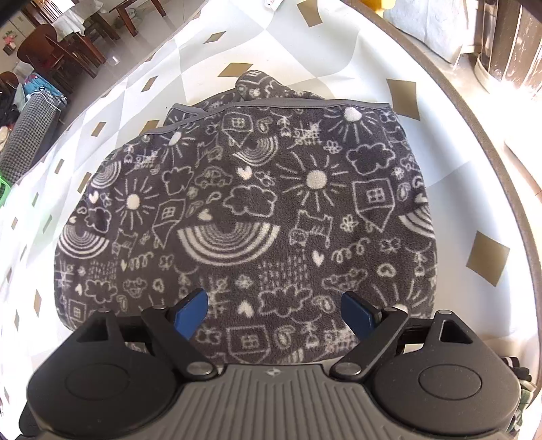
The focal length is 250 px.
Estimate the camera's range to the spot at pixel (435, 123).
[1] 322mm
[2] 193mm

2

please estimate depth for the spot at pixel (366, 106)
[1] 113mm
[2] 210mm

2

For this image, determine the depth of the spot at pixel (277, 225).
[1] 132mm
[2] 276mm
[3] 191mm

3

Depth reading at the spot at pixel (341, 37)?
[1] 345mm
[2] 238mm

2

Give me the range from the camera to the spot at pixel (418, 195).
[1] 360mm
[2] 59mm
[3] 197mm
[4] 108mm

3

